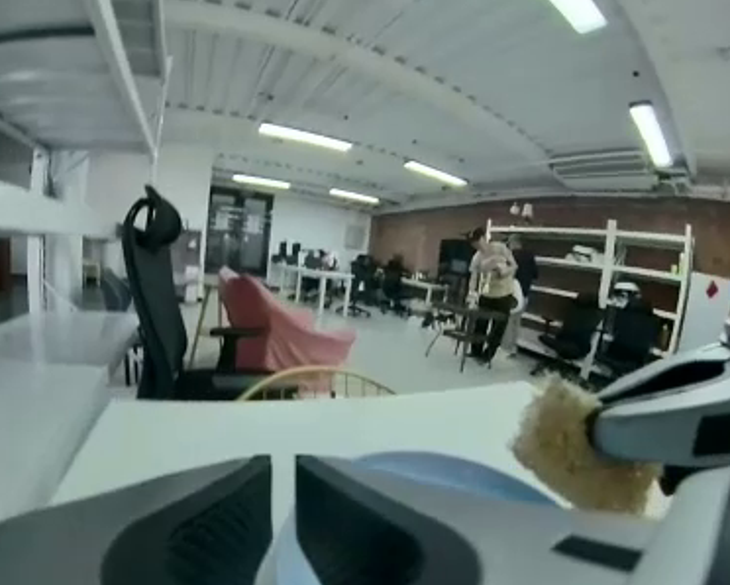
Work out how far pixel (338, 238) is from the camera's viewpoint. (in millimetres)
5481 mm
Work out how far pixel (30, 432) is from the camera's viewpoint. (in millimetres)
268 mm
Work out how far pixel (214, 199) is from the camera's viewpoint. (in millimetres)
4619 mm
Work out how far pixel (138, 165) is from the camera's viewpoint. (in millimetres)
3649 mm
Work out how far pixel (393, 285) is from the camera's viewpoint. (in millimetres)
5541 mm
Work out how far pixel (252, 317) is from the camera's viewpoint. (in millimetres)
1336 mm
